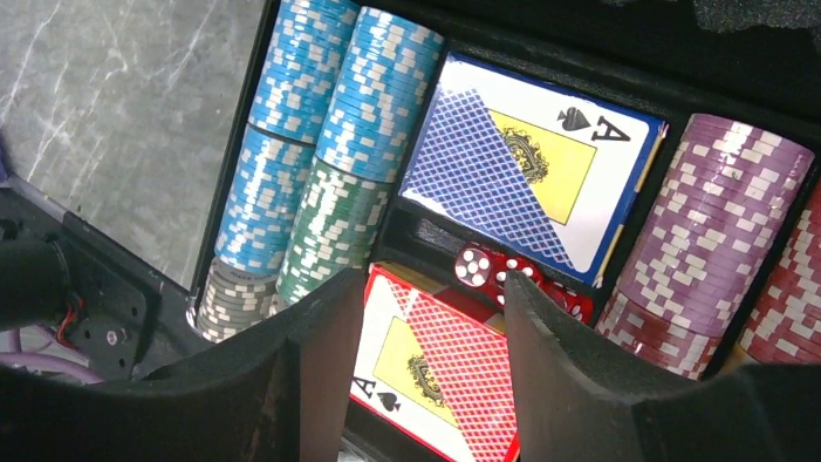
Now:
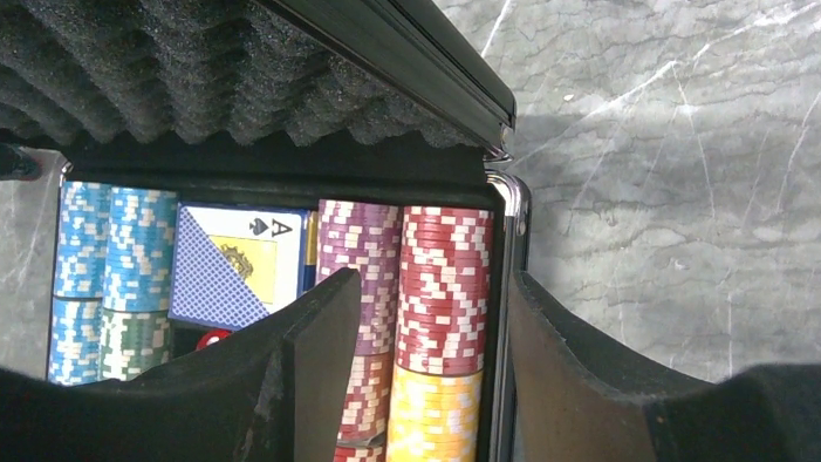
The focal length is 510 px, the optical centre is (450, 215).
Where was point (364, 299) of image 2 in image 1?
[741, 269]
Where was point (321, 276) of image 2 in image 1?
[686, 220]
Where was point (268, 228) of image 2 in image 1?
[590, 126]
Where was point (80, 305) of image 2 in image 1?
[283, 146]
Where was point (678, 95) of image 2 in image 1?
out of view
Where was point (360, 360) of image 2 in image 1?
[703, 341]
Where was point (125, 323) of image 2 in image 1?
[347, 187]
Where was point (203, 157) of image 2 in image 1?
[520, 2]
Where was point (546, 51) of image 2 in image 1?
out of view
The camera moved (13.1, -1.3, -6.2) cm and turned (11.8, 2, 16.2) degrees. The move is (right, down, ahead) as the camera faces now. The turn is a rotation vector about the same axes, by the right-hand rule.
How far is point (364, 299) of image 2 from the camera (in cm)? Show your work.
Same point in image 1: (741, 269)
Lens distortion: small
Corrected for the turn = (741, 269) rotated by (-11.8, -2, -16.2) degrees = (744, 292)
Disparity in x = 744 − 364 = 380 px
Pixels from centre = 744 − 450 = 294 px
Depth = (focal length × move right − pixels from centre × move ahead) / disparity = (510 × 13.1 − 294 × (-6.2)) / 380 = (6681 − (-1822.8)) / 380 = 8503.8 / 380 = 22.4 cm
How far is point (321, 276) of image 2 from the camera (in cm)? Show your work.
Same point in image 1: (686, 220)
Lens distortion: small
Corrected for the turn = (686, 220) rotated by (-11.8, -2, -16.2) degrees = (674, 260)
Disparity in x = 674 − 321 = 353 px
Pixels from centre = 674 − 450 = 224 px
Depth = (focal length × move right − pixels from centre × move ahead) / disparity = (510 × 13.1 − 224 × (-6.2)) / 353 = (6681 − (-1388.8)) / 353 = 8069.8 / 353 = 22.9 cm
